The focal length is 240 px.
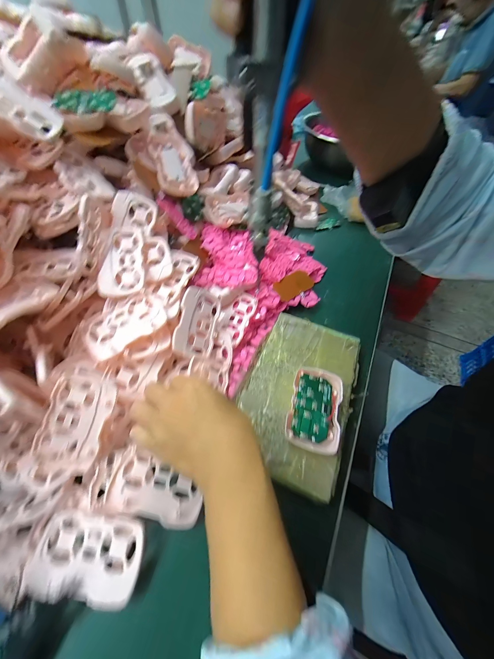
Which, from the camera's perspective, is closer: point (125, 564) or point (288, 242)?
point (125, 564)

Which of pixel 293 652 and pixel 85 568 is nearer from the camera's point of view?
pixel 293 652

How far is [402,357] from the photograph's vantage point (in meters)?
1.272

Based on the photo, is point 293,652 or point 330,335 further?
point 330,335

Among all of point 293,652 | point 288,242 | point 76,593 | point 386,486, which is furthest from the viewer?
point 288,242

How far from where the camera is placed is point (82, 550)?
0.202 m

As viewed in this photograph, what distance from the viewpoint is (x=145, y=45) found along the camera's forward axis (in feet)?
1.171

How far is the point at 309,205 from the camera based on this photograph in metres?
0.586

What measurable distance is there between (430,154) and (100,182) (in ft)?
1.191

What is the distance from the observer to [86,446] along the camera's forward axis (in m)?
0.226

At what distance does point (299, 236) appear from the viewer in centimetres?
55.7

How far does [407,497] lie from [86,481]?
14.41 inches

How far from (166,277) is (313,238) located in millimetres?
371

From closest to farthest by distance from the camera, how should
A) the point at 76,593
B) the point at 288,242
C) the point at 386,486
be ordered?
1. the point at 76,593
2. the point at 386,486
3. the point at 288,242

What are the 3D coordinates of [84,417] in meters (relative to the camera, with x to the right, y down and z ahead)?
(-0.156, 0.084, 0.226)

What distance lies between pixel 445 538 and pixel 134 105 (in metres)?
0.655

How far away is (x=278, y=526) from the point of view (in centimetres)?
14.7

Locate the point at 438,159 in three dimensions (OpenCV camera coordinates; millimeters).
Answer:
(153, -136, 188)

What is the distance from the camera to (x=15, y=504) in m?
0.215

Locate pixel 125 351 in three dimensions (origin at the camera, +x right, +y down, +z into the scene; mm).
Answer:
(-134, 24, 260)

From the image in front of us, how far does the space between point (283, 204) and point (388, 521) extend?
0.582 m

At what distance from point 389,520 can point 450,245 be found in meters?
0.324

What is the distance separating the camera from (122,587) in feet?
0.628
